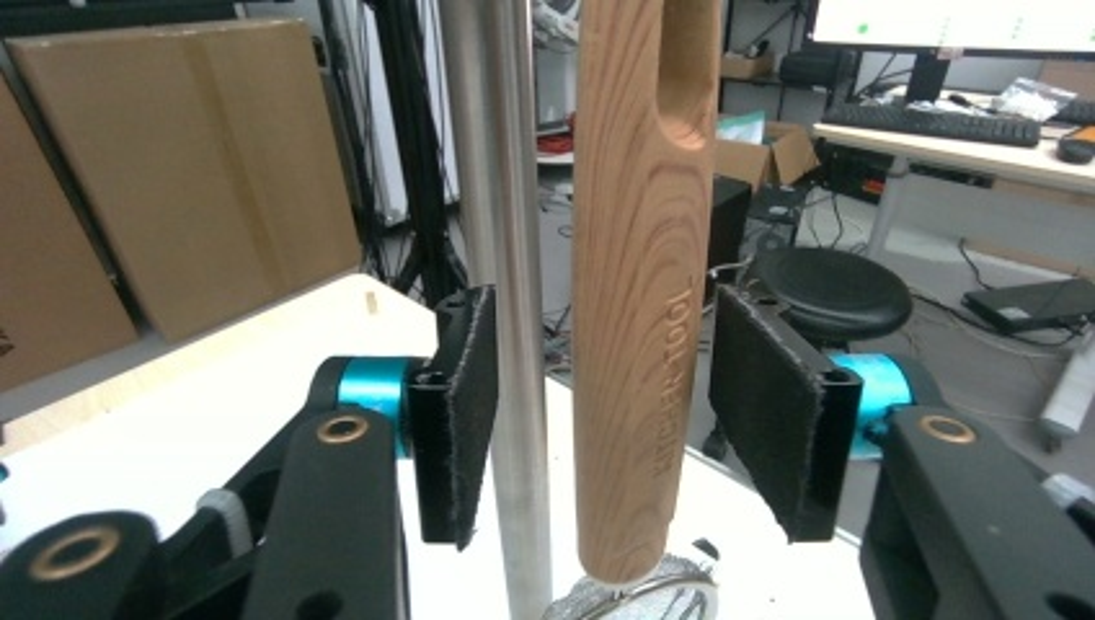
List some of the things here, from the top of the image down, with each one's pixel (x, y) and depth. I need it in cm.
1. metal pole: [486, 42]; 11.1 cm
2. cardboard box: [732, 65]; 287.5 cm
3. black keyboard: [992, 130]; 123.1 cm
4. cardboard box: [786, 153]; 242.0 cm
5. cardboard box: [205, 158]; 176.7 cm
6. white desk: [1039, 166]; 107.3 cm
7. metal pole: [897, 174]; 162.6 cm
8. black round stool: [832, 298]; 108.5 cm
9. cardboard box: [58, 303]; 168.9 cm
10. black laptop: [1065, 303]; 166.3 cm
11. white desk: [153, 437]; 55.0 cm

